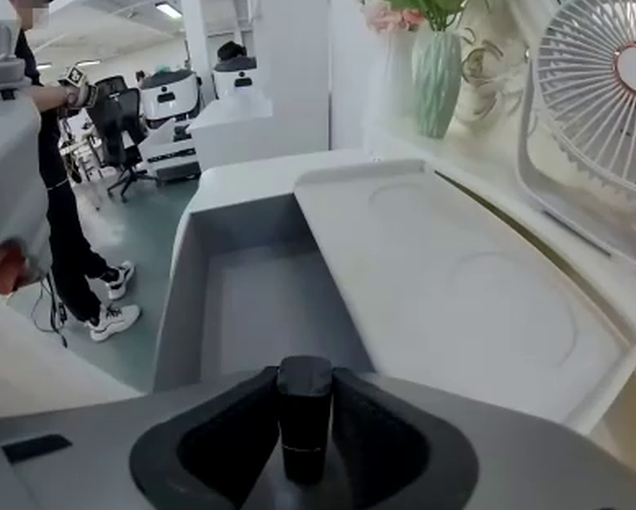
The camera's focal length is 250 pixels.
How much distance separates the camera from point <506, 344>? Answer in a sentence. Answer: Seen from the camera, point <506, 344> lies at a depth of 10.1 centimeters.
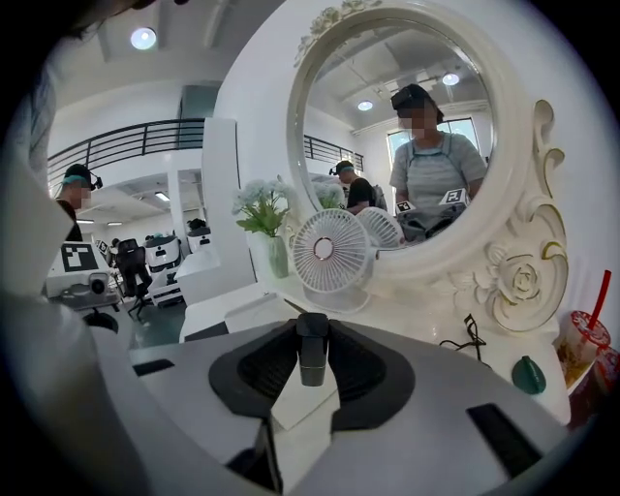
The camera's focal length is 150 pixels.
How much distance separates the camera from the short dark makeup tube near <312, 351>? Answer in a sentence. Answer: Seen from the camera, the short dark makeup tube near <312, 351> lies at a depth of 9.5 centimeters.
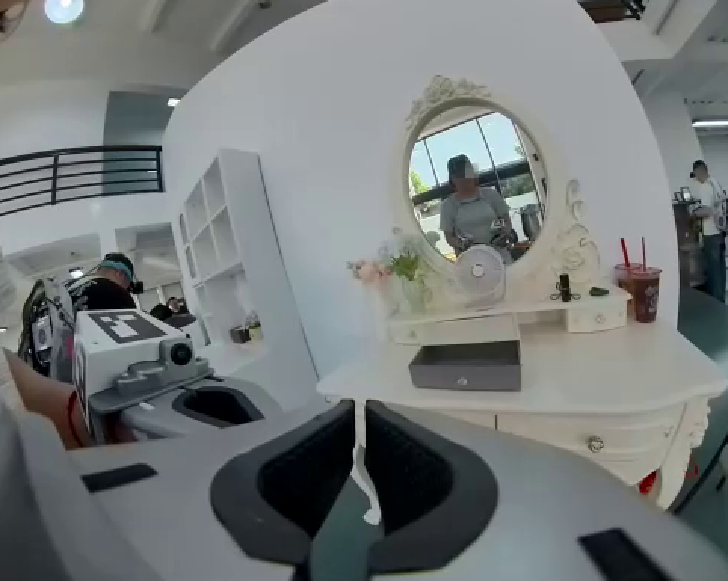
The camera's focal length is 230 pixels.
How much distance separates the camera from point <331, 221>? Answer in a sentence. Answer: Seen from the camera, point <331, 221> lies at a depth of 105.2 centimeters.
